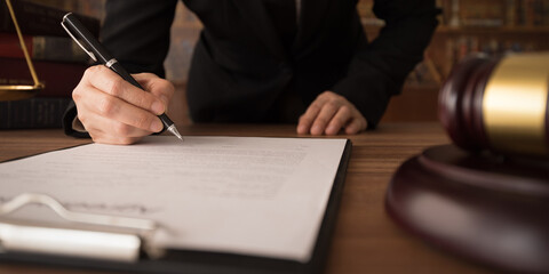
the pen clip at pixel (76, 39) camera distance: 494 mm.
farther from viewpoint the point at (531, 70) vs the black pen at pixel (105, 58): The black pen at pixel (105, 58).
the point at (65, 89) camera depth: 656 mm.
